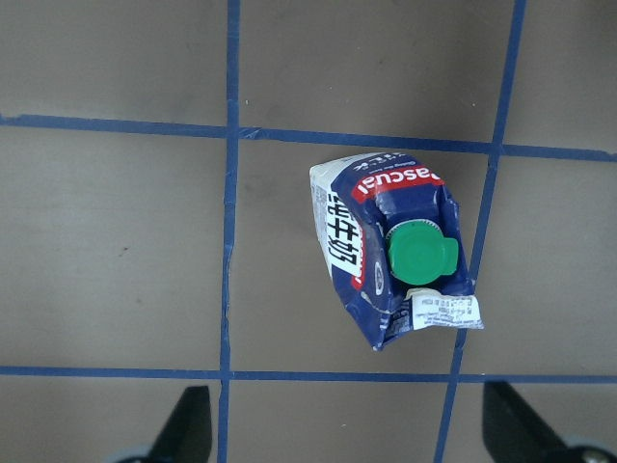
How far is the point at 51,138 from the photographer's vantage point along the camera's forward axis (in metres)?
0.376

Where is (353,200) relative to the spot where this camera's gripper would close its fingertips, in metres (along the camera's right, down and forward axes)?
(0.012, -0.075, 0.085)

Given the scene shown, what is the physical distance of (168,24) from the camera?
0.358m

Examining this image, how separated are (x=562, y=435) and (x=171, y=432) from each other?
0.534 meters

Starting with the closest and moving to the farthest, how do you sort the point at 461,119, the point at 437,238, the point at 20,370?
the point at 437,238 → the point at 461,119 → the point at 20,370

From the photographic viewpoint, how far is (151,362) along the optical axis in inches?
17.31

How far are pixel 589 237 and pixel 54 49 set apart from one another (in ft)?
1.662

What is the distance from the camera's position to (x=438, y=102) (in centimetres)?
39.0

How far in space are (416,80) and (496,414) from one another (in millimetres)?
312

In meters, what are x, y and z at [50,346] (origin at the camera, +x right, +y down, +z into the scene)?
(-0.248, 0.110, 0.427)

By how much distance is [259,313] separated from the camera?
17.09 inches

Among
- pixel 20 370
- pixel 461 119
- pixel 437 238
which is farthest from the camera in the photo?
pixel 20 370

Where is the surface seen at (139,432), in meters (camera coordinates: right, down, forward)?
(-0.177, 0.207, 0.462)

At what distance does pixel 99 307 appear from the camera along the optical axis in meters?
0.420

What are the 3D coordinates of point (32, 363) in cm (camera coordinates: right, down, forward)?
(-26.8, 12.7, 43.1)

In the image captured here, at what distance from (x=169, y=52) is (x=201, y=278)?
19.7 centimetres

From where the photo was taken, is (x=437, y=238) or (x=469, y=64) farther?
(x=469, y=64)

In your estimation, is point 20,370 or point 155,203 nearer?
point 155,203

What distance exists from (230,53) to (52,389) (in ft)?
1.191

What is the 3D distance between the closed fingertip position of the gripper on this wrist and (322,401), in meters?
0.330

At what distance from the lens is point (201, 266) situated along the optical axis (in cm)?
41.6

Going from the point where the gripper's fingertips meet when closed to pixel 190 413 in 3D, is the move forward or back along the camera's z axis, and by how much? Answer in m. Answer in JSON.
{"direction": "back", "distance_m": 0.035}

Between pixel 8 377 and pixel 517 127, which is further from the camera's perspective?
pixel 8 377

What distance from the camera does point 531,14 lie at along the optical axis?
0.376m

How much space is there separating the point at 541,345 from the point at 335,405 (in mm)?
223

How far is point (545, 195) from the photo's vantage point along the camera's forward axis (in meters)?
0.421

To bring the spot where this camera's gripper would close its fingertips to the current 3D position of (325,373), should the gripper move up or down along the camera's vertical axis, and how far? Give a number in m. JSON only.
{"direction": "down", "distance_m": 0.088}
